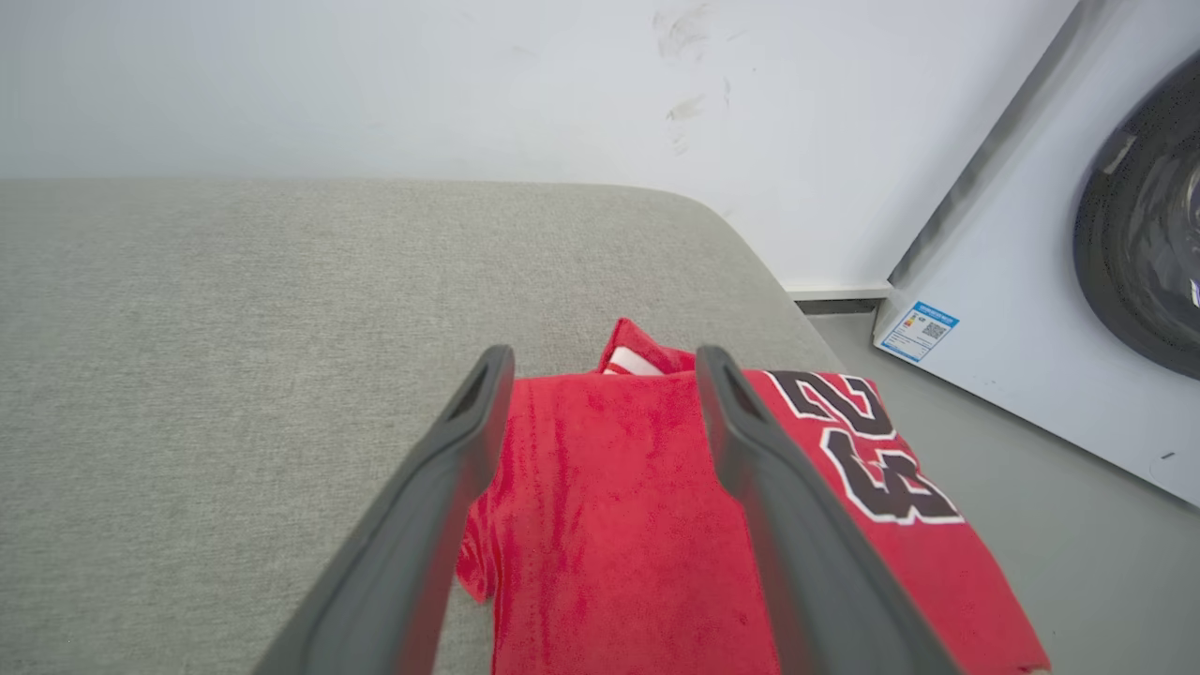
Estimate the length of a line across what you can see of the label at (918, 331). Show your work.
Physical size ≈ 10.7 cm
Endpoints: (895, 354), (941, 310)
Apparent size = √((941 - 895)² + (354 - 310)²) = 64 px
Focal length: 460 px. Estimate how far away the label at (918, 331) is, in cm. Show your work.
Depth = focal length · physical size / apparent size = 460 · 10.7 / 64 = 76.9 cm
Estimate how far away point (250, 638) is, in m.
0.148
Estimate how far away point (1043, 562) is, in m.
0.613
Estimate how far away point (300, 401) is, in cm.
20.8
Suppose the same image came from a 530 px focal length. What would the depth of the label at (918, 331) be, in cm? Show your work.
Depth = focal length · physical size / apparent size = 530 · 10.7 / 64 = 88.6 cm
